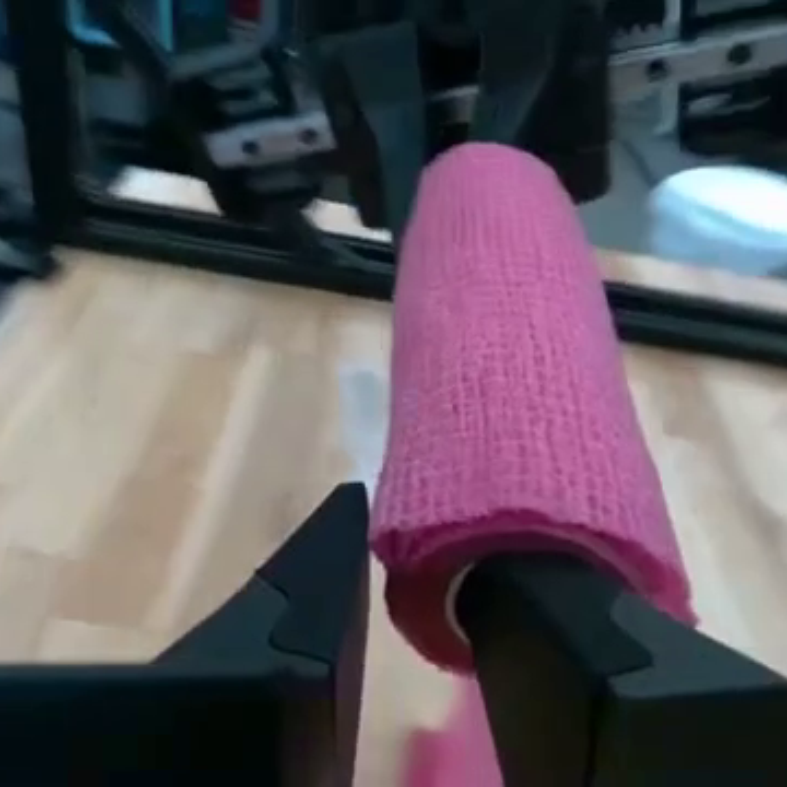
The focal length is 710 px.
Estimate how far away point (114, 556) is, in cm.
36.2
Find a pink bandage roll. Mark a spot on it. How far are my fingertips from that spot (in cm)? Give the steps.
Where the fingertips would meet: at (419, 515), depth ~ 10.9 cm
Pink bandage roll: at (519, 473), depth ~ 8.5 cm
Forward = object depth - fingertip depth = 8.5 - 10.9 = -2.4 cm
Right of the fingertips ~ 1.0 cm
Down from the fingertips ~ -0.9 cm
Total distance = sqrt(forward**2 + right**2 + down**2) = sqrt((-2.4)**2 + 1.0**2 + (-0.9)**2) = 2.8 cm
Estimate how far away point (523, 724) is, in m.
0.08
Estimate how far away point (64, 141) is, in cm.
54.4
